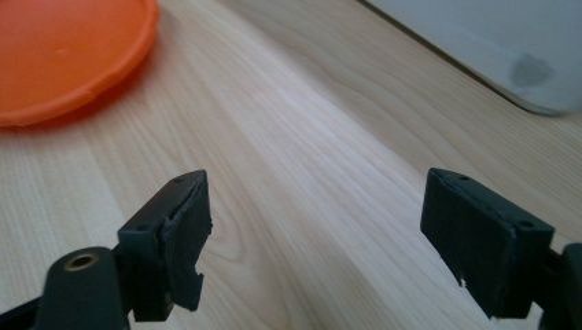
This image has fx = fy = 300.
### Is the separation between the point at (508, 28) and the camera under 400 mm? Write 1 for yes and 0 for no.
1

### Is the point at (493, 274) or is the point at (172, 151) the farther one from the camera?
point at (172, 151)

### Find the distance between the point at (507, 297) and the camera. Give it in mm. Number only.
66

